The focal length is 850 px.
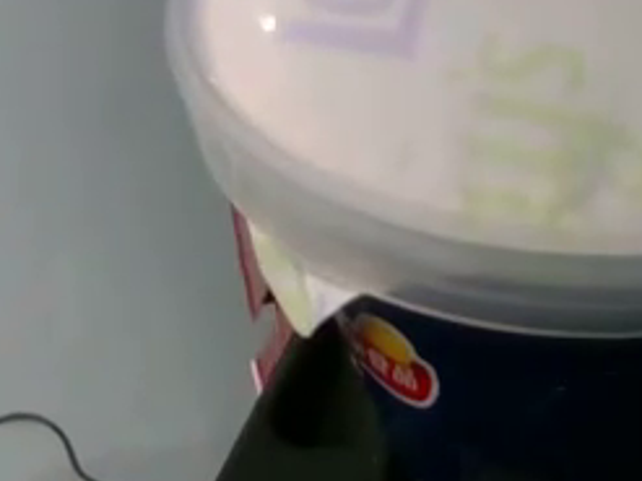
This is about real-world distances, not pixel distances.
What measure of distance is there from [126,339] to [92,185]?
34.7 centimetres

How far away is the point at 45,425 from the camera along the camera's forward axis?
4.663 feet

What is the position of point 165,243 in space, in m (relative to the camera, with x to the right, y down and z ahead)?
(-0.264, 0.004, 1.566)

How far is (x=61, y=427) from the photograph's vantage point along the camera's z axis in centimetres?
141.5

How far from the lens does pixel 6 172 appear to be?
1.745m

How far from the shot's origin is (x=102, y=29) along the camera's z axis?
1915 mm

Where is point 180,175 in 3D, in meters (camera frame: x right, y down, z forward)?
(-0.251, -0.121, 1.646)

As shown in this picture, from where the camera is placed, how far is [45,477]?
4.509ft

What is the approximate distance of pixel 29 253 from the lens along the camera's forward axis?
1624mm

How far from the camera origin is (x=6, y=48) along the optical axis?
194.4 cm

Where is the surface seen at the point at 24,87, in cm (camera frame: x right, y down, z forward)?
(-59.0, -31.4, 186.4)

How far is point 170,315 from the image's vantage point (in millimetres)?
1480

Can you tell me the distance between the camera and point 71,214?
1652 millimetres
